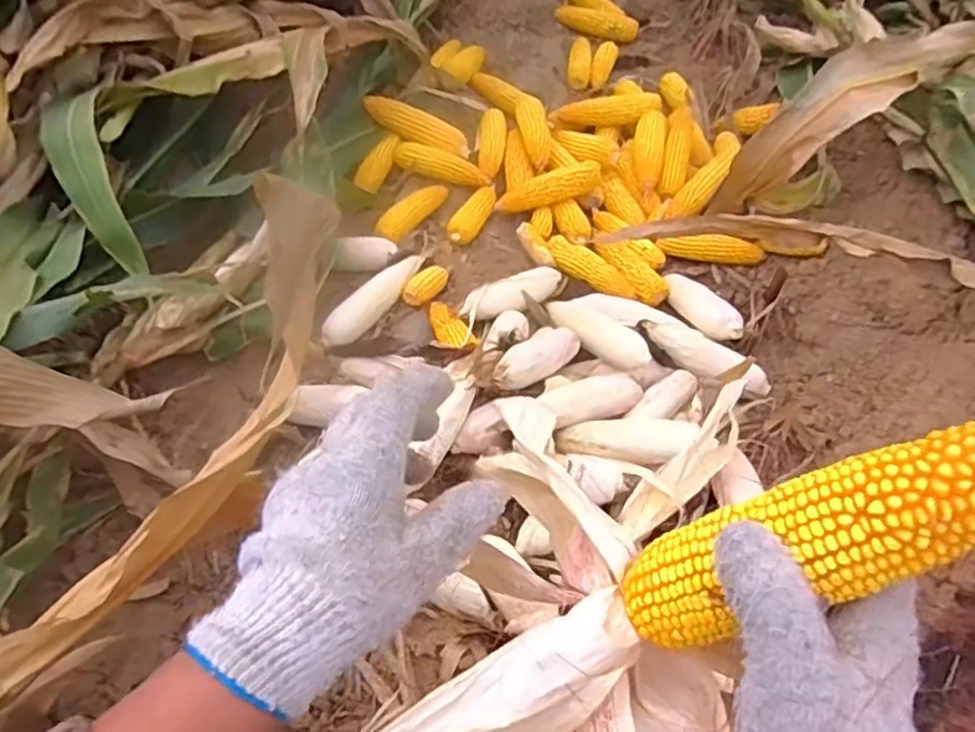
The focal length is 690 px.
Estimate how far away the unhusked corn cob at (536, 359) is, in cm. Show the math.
Opposite edges: (495, 383), (574, 333)
True size ≈ 13.1 cm
Size in the image = √((574 - 495)² + (383 - 333)²) = 93 px
Depth = focal length × true size / size in the image = 690 × 13.1 / 93 = 97.2 cm
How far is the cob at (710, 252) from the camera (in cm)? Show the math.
Opposite edges: (655, 243), (765, 253)
True size ≈ 19.6 cm
Size in the image = √((765 - 655)² + (253 - 243)²) = 110 px
Depth = focal length × true size / size in the image = 690 × 19.6 / 110 = 122.9 cm
